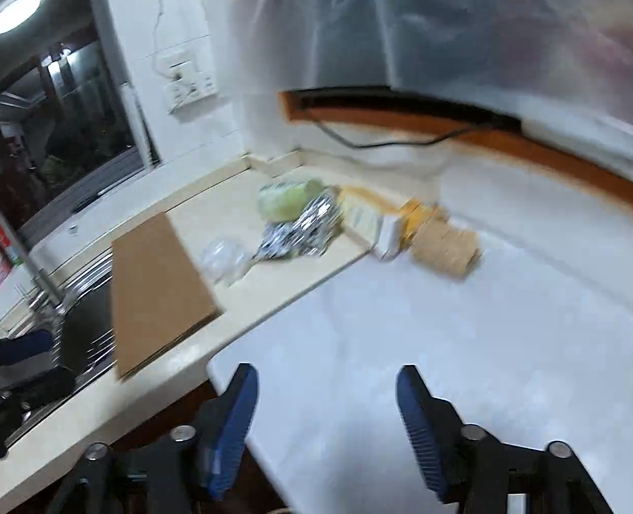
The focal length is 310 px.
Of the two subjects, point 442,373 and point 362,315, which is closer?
point 442,373

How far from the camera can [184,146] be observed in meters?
0.760

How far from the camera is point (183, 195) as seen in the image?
2.601 feet

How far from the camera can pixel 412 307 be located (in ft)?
1.070

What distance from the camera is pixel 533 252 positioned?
1.151ft

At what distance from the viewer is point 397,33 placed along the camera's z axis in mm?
304

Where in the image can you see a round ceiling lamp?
[14, 11]

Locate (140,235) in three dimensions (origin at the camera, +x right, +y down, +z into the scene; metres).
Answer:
(-0.424, -0.063, 0.672)

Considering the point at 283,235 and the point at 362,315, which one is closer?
the point at 362,315

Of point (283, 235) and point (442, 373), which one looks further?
point (283, 235)

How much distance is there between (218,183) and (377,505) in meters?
0.834

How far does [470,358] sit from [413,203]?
0.230 m

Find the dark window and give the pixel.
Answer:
(58, 116)

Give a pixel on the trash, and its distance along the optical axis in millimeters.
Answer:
(297, 231), 431 millimeters

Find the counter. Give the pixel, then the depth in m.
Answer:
(191,354), 0.331 m

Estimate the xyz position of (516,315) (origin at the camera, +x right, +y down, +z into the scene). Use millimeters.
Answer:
(214, 57, 281)

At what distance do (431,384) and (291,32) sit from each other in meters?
0.539

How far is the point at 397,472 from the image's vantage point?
19.1cm

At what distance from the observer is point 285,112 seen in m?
0.709

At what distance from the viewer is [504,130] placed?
12.38 inches

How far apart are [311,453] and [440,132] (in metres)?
0.426
